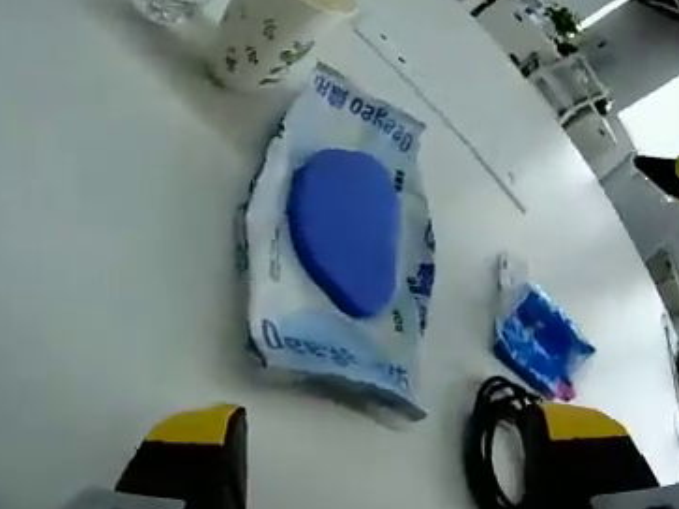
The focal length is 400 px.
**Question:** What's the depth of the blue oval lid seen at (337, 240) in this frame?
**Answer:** Approximately 210 millimetres.

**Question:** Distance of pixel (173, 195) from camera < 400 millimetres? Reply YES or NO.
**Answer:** YES.

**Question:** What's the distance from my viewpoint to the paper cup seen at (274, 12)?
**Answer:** Approximately 166 millimetres.

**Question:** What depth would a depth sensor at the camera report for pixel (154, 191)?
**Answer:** Approximately 166 millimetres.

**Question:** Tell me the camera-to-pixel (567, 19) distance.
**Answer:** Approximately 2552 millimetres.

